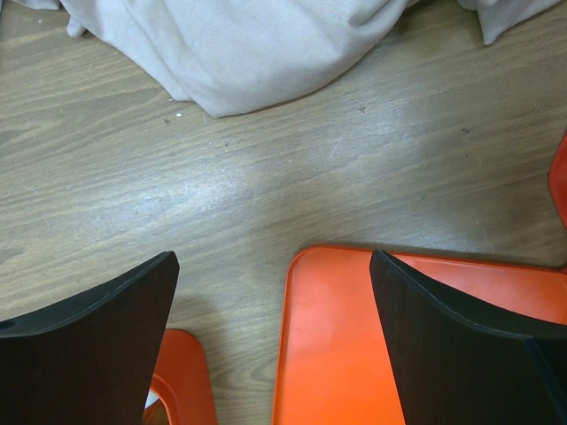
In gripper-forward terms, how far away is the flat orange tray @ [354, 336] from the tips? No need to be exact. 8 millimeters.
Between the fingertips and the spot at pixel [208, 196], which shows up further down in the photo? The fingertips.
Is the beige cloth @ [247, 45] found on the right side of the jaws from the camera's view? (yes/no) No.
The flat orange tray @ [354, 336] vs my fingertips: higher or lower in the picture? Lower.
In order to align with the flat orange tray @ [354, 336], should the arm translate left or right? Right.
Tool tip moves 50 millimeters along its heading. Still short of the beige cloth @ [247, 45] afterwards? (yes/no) Yes.
